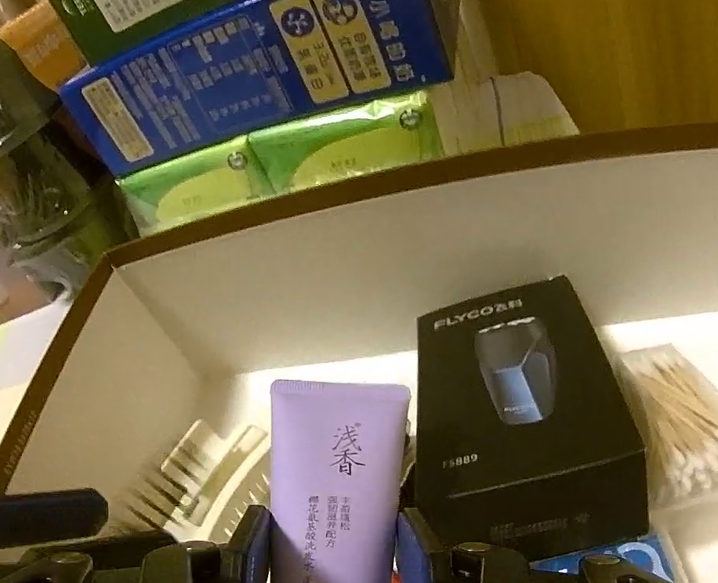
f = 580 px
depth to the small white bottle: can't see any small white bottle
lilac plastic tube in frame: yes
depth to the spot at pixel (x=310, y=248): 285 mm
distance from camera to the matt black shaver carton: 198 mm
